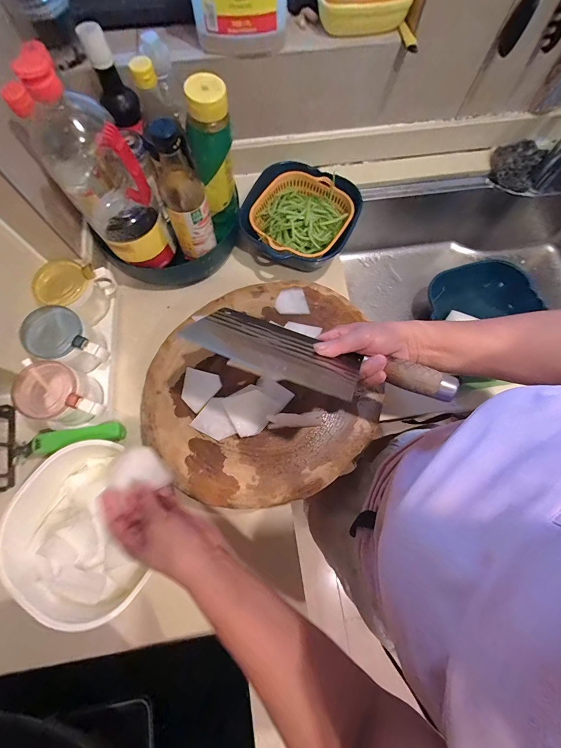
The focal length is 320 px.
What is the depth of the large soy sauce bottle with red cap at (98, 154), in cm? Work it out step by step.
Edge pixels: (13, 60), (171, 261)
Real span ~ 35.7 cm
Span in the image = sqrt((171 - 13)**2 + (261 - 60)**2) = 256 px
Depth = focal length * real span / span in the image = 320 * 35.7 / 256 = 44.6 cm
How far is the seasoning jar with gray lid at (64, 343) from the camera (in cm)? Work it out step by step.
Edge pixels: (19, 327), (109, 354)
Real span ~ 14.9 cm
Span in the image = sqrt((109 - 19)**2 + (354 - 327)**2) = 94 px
Depth = focal length * real span / span in the image = 320 * 14.9 / 94 = 50.7 cm
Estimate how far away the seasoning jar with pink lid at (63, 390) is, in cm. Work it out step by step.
Edge pixels: (12, 381), (105, 410)
Real span ~ 14.9 cm
Span in the image = sqrt((105 - 12)**2 + (410 - 381)**2) = 97 px
Depth = focal length * real span / span in the image = 320 * 14.9 / 97 = 49.2 cm
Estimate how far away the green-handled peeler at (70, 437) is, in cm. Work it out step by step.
Edge pixels: (15, 450), (125, 428)
Real span ~ 18.0 cm
Span in the image = sqrt((125 - 15)**2 + (450 - 428)**2) = 112 px
Depth = focal length * real span / span in the image = 320 * 18.0 / 112 = 51.4 cm
